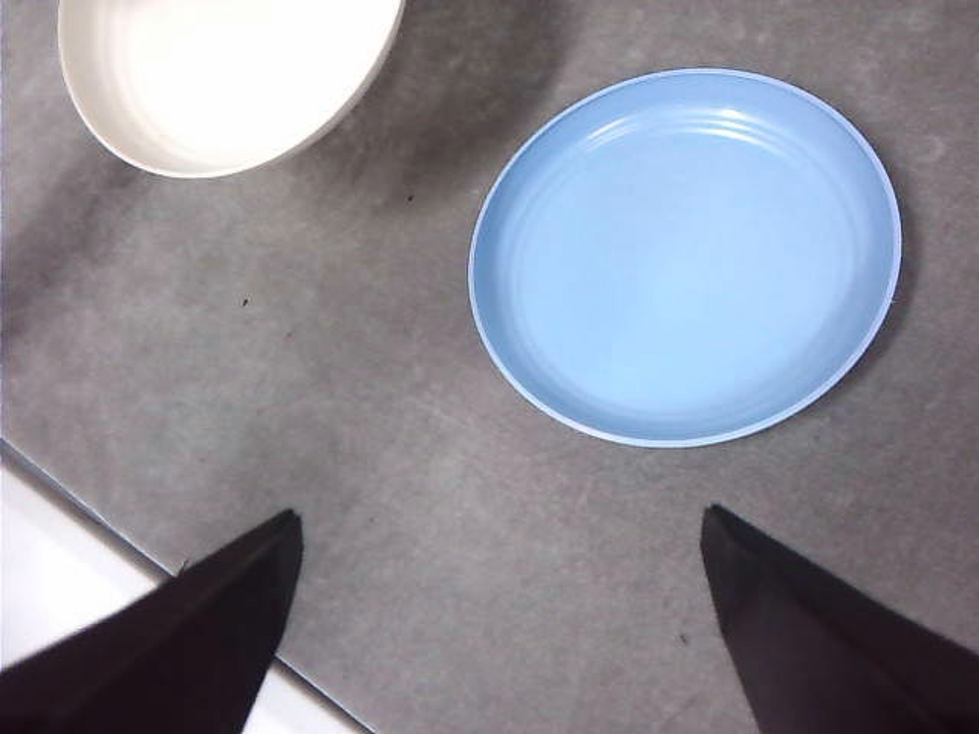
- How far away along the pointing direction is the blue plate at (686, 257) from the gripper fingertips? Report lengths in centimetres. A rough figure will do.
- Approx. 24 cm.
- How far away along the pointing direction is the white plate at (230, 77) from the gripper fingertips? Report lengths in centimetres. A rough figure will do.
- Approx. 31 cm.
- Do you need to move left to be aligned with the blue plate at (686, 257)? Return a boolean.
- False
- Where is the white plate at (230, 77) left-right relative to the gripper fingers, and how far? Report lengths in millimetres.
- 149 mm left.
